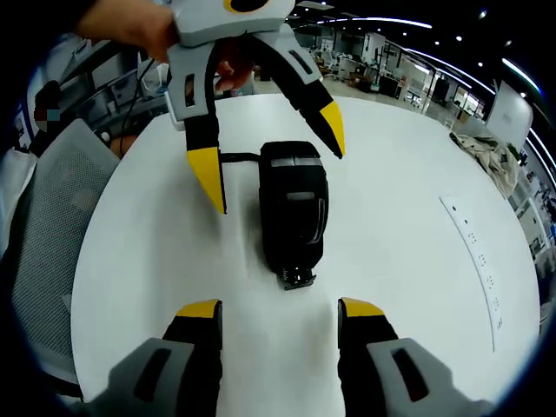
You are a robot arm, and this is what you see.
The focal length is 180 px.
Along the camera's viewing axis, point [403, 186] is 23.1 cm out.
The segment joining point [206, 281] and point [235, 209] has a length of 8.2 cm.
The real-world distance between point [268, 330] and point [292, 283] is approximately 4.3 cm.
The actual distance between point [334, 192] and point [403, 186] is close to 12.3 cm.
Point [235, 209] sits 19.4 cm from the camera.
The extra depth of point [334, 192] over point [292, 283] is 7.8 cm.
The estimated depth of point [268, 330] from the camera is 12.4 cm.
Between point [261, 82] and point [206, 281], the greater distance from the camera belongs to point [261, 82].
